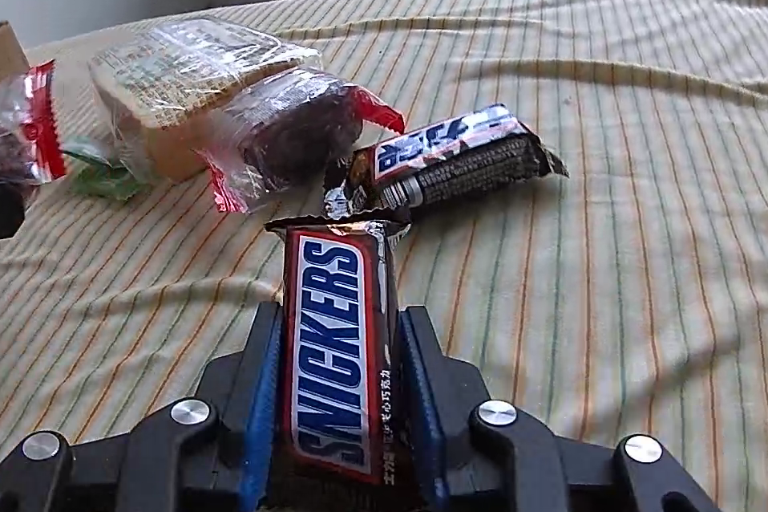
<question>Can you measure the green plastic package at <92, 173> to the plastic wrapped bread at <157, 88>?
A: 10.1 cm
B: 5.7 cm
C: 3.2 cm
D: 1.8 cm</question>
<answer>B</answer>
